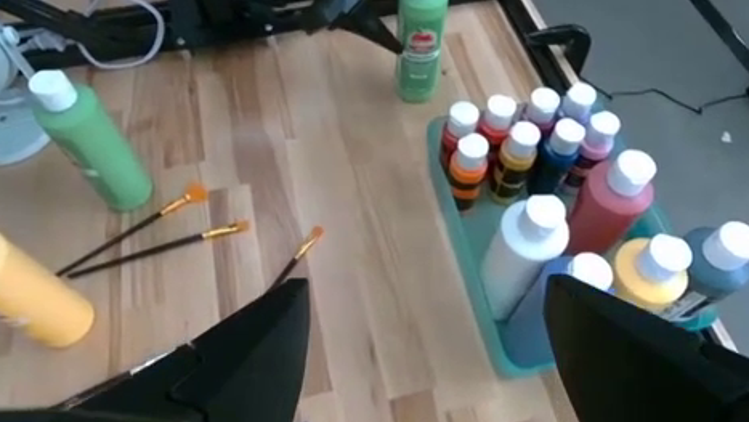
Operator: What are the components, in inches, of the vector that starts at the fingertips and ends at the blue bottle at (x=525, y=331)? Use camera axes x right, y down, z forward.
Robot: 3.7, 3.0, 11.2
